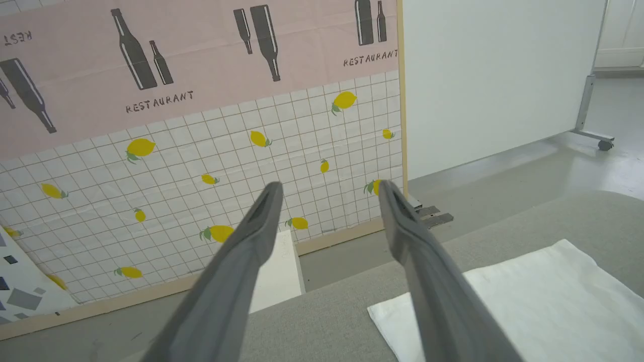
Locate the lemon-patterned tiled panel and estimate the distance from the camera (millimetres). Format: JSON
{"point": [176, 191], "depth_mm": 766}
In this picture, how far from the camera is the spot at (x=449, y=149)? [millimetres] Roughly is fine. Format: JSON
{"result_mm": 1157}
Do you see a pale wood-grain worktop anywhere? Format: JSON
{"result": false}
